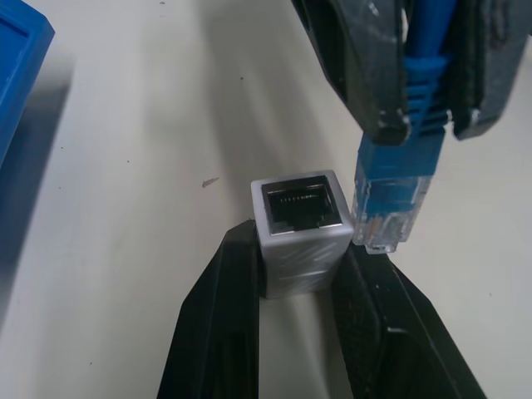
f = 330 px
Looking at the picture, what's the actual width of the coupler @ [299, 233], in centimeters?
2.1

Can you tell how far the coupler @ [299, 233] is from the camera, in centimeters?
7.3

